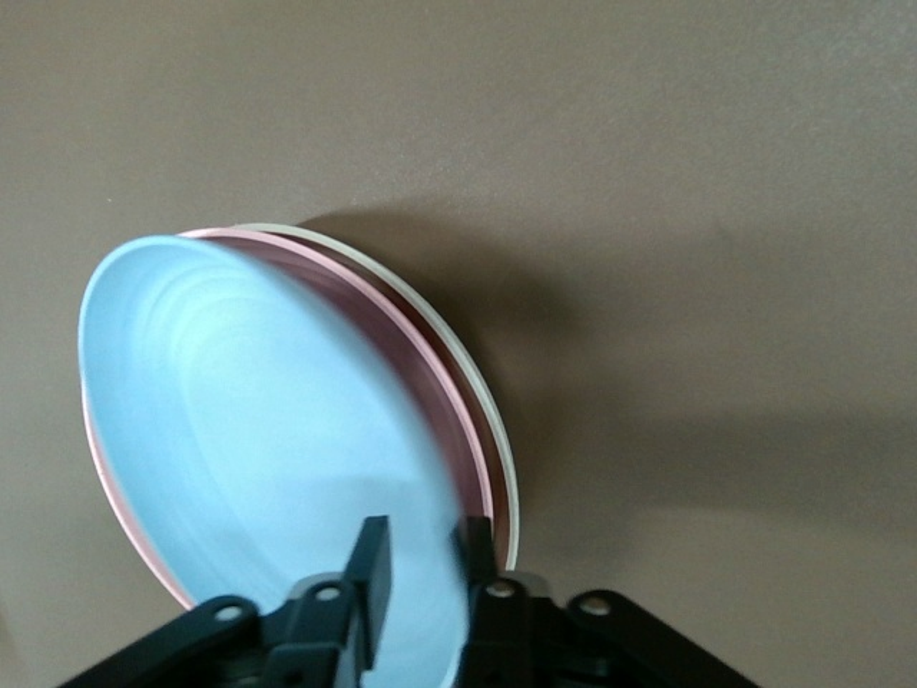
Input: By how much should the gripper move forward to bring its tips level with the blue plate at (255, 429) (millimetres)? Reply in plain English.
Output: The remaining forward travel before the fingers are even with the blue plate at (255, 429) is 46mm.
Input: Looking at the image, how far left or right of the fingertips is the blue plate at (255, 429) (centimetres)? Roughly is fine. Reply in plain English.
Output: Seen from the wrist camera, the blue plate at (255, 429) is offset from the fingertips by 7cm left.
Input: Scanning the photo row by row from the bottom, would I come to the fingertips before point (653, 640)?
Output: No.
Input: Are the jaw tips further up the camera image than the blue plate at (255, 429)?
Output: No.
